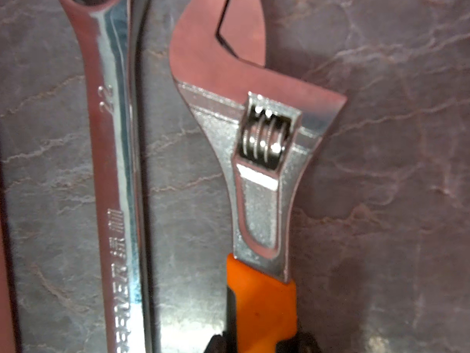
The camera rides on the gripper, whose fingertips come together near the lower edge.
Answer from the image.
From the tips of the fingers, how far forward along the approach axis is the orange-handled adjustable wrench at <254, 156>, in mm? 17 millimetres.
In tool terms, how much left/right and up/down until the tool tip points at the orange-handled adjustable wrench at <254, 156>, in mm? Left by 3 millimetres and up by 63 millimetres.
Which side of the fingers is the long combination wrench at <117, 175> on, and how far over, in mm? Left by 56 millimetres.
which way in the cam pic up or down so the jaws face the long combination wrench at <117, 175> Up.
if the hand moves 10 millimetres straight ahead, does it still fall short of the long combination wrench at <117, 175> Yes.
